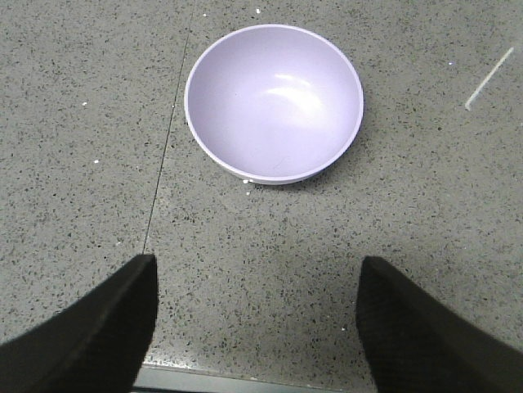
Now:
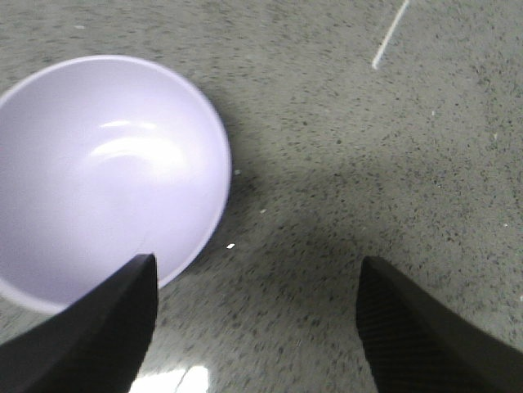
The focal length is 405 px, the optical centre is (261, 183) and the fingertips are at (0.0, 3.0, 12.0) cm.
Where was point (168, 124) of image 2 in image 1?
[322, 84]
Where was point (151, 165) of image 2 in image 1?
[299, 111]
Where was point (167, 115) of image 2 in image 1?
[324, 78]
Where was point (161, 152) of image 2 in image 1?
[309, 104]
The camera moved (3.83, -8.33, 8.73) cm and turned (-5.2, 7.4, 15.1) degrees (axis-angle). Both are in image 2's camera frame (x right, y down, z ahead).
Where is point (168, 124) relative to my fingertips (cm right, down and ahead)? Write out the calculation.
Match in image 1: (322, 84)
Lens distortion: small
With the camera's turn undone = (322, 84) rotated by (5.2, -7.4, -15.1) degrees = (237, 39)
Parallax in y = 39 - 124 = -85 px
Pixels from centre = 39 - 183 = -144 px
Depth = (focal length * move down - pixels from centre * move ahead) / parallax = (405 * (-8.33) - (-144) * 8.73) / (-85) = (-3373.65 - (-1257.12)) / (-85) = -2116.53 / (-85) = 24.9 cm
Right of the camera = (x - centre x) * depth / focal length = (168 - 261) * 24.9 / 405 = -5.7 cm
Down from the camera = (y - centre y) * depth / focal length = (124 - 183) * 24.9 / 405 = -3.6 cm
Offset = (right, down, depth) - fingertips = (-5.7, -3.6, 24.9) - (0.0, 3.0, 12.0) = (-5.7, -6.6, 12.9) cm
Between the fingers? no
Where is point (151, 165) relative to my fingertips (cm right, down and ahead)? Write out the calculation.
Match in image 1: (299, 111)
Lens distortion: small
With the camera's turn undone = (299, 111) rotated by (5.2, -7.4, -15.1) degrees = (222, 72)
Parallax in y = 72 - 165 = -93 px
Pixels from centre = 72 - 183 = -111 px
Depth = (focal length * move down - pixels from centre * move ahead) / parallax = (405 * (-8.33) - (-111) * 8.73) / (-93) = (-3373.65 - (-969.03)) / (-93) = -2404.62 / (-93) = 25.9 cm
Right of the camera = (x - centre x) * depth / focal length = (151 - 261) * 25.9 / 405 = -7.0 cm
Down from the camera = (y - centre y) * depth / focal length = (165 - 183) * 25.9 / 405 = -1.2 cm
Offset = (right, down, depth) - fingertips = (-7.0, -1.2, 25.9) - (0.0, 3.0, 12.0) = (-7.0, -4.2, 13.9) cm
Between the fingers? no
